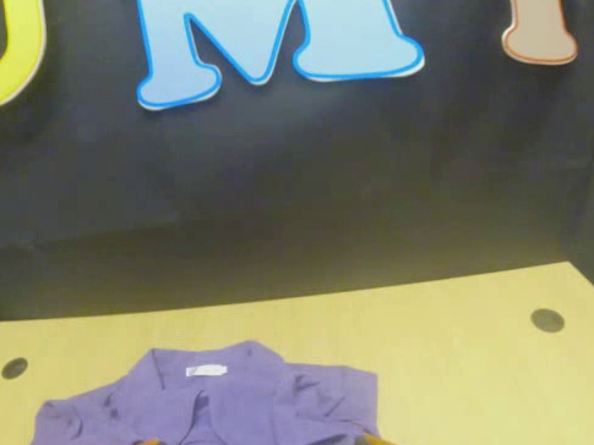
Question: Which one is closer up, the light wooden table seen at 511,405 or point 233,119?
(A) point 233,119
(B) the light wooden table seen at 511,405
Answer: B

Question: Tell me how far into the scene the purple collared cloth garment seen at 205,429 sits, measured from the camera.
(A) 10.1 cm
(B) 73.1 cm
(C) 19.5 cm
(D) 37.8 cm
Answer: D

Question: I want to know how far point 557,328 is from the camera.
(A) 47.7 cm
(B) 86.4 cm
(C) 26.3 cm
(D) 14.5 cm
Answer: A

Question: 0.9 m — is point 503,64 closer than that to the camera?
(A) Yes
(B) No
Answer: A

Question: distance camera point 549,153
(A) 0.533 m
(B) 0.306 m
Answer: A

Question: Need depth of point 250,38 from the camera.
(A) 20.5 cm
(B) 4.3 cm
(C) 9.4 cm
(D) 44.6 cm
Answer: D

